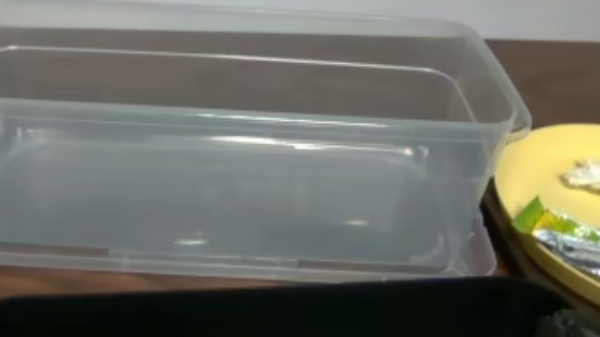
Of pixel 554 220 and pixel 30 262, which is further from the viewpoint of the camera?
pixel 554 220

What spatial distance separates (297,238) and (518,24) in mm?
401

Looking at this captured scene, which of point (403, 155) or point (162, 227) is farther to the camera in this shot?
point (162, 227)

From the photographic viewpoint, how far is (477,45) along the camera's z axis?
0.345 meters

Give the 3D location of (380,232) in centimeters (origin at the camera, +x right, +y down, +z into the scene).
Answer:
(4.3, 3.5, 33.2)

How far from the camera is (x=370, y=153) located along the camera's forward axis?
0.959 feet

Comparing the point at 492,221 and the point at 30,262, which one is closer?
the point at 30,262

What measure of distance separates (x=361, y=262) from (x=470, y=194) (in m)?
0.070

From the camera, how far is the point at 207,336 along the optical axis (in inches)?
10.85

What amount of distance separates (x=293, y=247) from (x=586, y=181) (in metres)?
0.201

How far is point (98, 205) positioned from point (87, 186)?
0.013m

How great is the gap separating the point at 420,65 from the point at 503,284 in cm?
15.4

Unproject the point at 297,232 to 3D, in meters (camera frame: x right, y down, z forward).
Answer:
(-0.002, 0.035, 0.330)

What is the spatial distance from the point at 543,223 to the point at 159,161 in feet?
0.716

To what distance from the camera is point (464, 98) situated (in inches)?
13.79

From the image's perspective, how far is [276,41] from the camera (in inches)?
14.71

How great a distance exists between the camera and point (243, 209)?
31.8cm

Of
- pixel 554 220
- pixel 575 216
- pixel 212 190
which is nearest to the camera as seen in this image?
pixel 212 190

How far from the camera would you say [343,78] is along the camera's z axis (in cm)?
39.0

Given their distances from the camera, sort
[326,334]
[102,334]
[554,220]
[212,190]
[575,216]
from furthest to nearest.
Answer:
1. [575,216]
2. [554,220]
3. [212,190]
4. [326,334]
5. [102,334]

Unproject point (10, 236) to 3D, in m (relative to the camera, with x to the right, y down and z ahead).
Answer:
(-0.160, 0.038, 0.321)

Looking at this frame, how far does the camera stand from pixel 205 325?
273 millimetres

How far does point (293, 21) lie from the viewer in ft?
1.214
